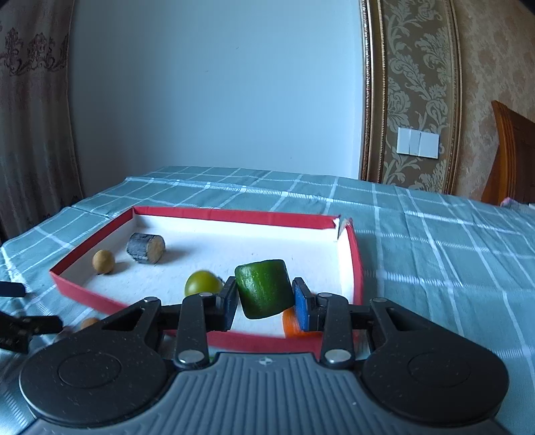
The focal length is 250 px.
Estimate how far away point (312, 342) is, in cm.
14.8
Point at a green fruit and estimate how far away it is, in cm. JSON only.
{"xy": [264, 287], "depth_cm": 11.9}
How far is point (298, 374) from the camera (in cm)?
5.0
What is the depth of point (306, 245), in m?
0.303
